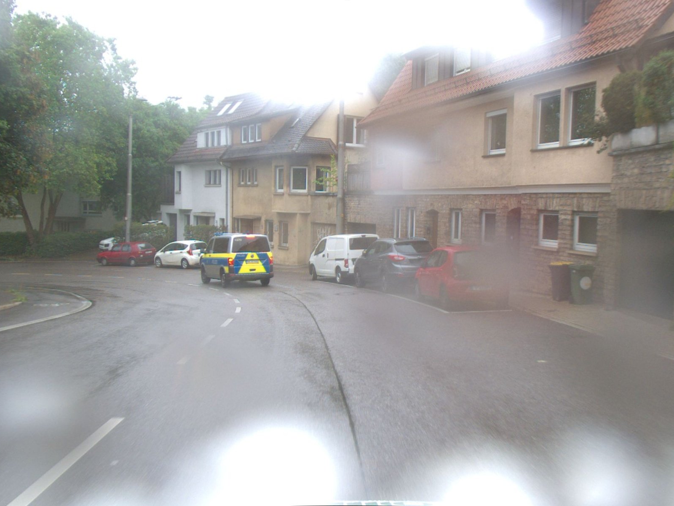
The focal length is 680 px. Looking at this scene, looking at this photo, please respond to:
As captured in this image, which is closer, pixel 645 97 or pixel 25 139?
pixel 645 97

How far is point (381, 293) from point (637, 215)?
28.5 feet

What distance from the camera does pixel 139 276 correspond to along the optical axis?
3385cm

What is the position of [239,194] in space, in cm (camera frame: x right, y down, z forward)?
(-603, -348, 4226)

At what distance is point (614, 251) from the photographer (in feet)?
48.5

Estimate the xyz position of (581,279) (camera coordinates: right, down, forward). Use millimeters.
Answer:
(5829, 608, 16194)

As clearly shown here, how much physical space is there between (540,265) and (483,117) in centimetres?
573

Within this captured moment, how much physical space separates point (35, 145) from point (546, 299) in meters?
19.6

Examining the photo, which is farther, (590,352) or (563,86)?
(563,86)

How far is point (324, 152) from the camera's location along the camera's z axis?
36.3m

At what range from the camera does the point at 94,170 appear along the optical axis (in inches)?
1850

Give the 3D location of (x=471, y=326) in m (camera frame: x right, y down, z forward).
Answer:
(2.60, 1.34, 13.10)

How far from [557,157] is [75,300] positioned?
15.0 meters

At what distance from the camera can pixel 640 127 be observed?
13542mm

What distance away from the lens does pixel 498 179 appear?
2144cm

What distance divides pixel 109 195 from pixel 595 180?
4635cm

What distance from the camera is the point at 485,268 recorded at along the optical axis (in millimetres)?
16533

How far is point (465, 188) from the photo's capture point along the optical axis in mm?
23742

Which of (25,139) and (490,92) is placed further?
(25,139)

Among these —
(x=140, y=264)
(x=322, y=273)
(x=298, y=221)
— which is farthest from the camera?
(x=140, y=264)

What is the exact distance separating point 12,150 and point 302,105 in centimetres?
1899

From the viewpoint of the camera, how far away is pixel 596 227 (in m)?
16.8

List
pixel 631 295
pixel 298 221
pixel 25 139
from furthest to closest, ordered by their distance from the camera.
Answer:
pixel 298 221, pixel 25 139, pixel 631 295
